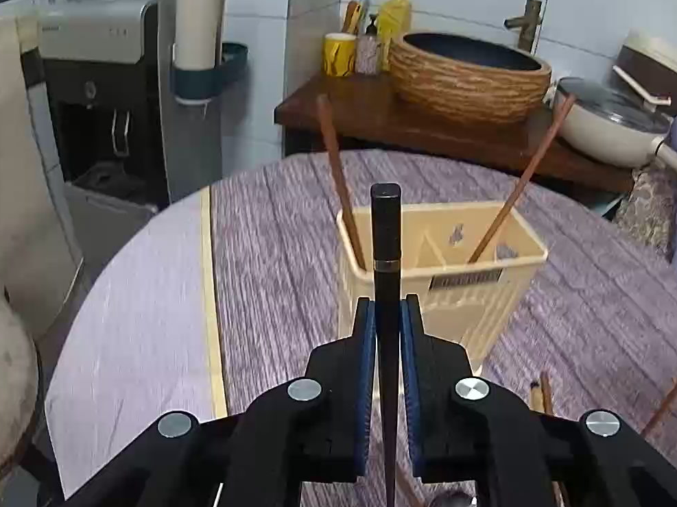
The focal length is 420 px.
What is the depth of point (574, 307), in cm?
45.9
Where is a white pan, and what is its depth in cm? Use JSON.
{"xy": [613, 125], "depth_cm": 74.4}
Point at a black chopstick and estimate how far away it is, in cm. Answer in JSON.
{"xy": [387, 249], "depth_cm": 10.5}
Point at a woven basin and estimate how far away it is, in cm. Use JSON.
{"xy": [470, 78], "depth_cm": 78.6}
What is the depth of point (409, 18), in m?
1.105
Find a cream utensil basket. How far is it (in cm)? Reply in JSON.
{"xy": [475, 290], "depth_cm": 28.1}
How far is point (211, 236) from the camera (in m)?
0.476
